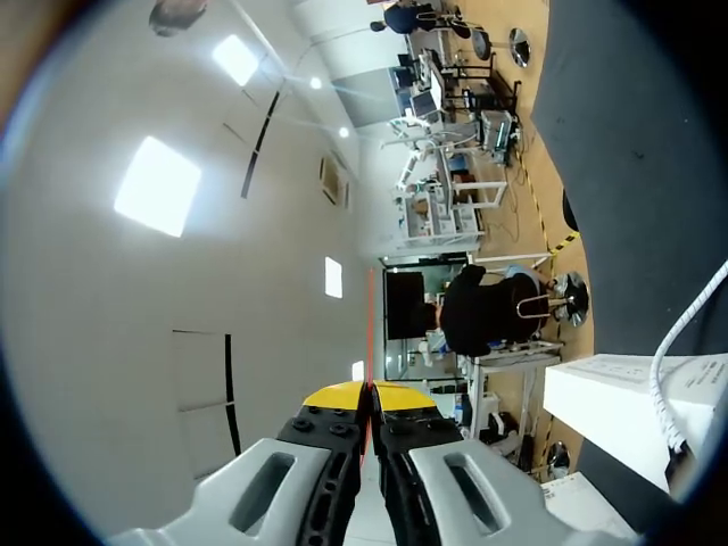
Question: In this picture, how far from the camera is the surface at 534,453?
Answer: Looks like 1.42m.

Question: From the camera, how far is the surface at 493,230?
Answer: About 3.40m.

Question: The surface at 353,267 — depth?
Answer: Roughly 4.82m from the viewpoint.

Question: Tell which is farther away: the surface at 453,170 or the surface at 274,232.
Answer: The surface at 453,170 is deeper.

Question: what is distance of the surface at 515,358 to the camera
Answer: Roughly 1.54m.

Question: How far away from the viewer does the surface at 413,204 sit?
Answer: About 4.63m from the camera.

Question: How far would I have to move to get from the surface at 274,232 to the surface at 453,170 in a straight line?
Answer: Roughly 3.99m in a straight line.

